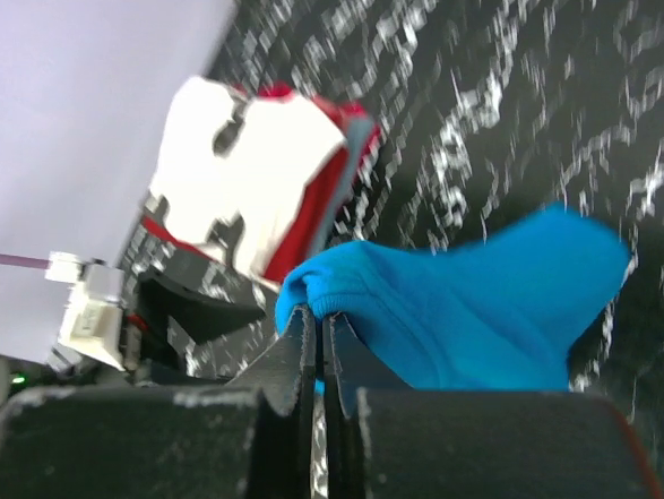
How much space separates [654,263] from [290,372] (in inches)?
18.65

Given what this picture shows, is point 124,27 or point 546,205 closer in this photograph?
point 546,205

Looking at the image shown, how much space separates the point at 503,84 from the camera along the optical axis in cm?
54.8

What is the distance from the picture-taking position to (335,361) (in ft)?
0.304

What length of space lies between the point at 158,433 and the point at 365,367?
6.0 centimetres

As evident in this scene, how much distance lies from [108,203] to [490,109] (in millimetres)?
656

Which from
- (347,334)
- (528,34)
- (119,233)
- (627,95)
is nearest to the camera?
(347,334)

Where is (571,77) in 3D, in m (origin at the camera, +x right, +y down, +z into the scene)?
(0.278, -0.199, 0.513)

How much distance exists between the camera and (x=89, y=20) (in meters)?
0.672

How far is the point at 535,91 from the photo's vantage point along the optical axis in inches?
20.81

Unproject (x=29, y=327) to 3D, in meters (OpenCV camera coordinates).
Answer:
(-0.525, 0.136, 0.752)

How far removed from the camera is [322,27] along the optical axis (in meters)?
0.710

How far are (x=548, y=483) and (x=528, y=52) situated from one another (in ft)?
2.030

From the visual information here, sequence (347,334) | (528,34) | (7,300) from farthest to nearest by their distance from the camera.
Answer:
1. (7,300)
2. (528,34)
3. (347,334)

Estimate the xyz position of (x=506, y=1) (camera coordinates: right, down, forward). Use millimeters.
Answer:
(227, -322, 576)

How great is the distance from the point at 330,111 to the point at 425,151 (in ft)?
0.433

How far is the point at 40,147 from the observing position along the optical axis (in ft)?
2.208

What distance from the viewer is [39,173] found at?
684 mm

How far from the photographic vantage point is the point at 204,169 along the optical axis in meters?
0.594

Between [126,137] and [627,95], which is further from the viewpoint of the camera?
[126,137]

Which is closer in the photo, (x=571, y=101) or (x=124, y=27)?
(x=571, y=101)

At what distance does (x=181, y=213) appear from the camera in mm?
595

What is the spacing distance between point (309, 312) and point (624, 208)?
45.1cm
